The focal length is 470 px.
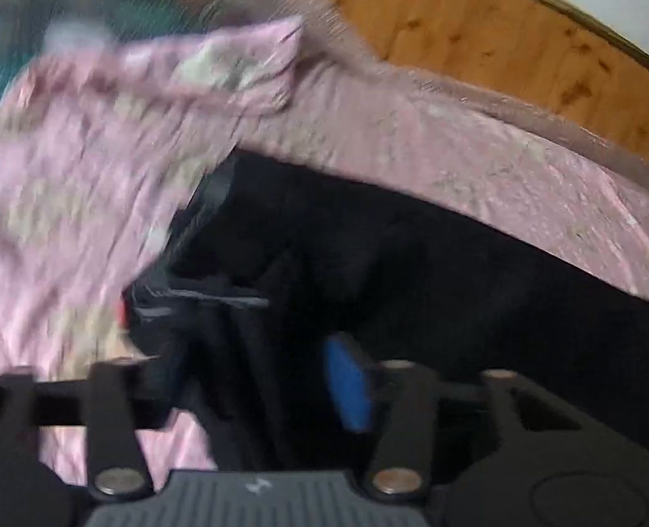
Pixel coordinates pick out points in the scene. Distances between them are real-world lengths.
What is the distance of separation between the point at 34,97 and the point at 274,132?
231 mm

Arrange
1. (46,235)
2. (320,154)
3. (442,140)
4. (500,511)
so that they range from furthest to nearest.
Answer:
(442,140) > (320,154) > (46,235) > (500,511)

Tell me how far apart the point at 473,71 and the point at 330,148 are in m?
0.347

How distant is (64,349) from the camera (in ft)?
0.689

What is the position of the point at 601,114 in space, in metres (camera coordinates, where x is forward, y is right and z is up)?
(0.673, 0.483, 0.243)

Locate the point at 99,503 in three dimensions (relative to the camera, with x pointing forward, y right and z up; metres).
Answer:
(0.054, -0.030, -0.034)

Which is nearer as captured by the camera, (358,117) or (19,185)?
(19,185)

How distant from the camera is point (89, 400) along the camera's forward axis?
3.12 inches

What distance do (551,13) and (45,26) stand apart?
698 millimetres

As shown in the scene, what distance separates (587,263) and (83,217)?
47.9 cm

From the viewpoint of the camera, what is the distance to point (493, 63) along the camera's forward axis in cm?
63.2

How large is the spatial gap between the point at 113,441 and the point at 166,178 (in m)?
0.294

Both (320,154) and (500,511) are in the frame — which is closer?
(500,511)

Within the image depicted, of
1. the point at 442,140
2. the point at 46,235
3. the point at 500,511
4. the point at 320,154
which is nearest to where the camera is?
the point at 500,511

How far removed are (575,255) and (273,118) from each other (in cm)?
35.1

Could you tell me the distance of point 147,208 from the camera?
0.303 m

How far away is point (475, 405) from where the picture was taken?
91 millimetres

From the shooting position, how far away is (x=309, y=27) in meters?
0.564

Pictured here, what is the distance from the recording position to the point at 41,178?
0.288m

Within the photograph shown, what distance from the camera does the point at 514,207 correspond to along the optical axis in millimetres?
482

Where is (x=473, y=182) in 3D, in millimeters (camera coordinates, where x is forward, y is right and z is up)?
(493, 166, 87)

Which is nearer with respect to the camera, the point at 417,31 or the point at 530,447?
the point at 530,447

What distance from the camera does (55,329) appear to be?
21.6cm
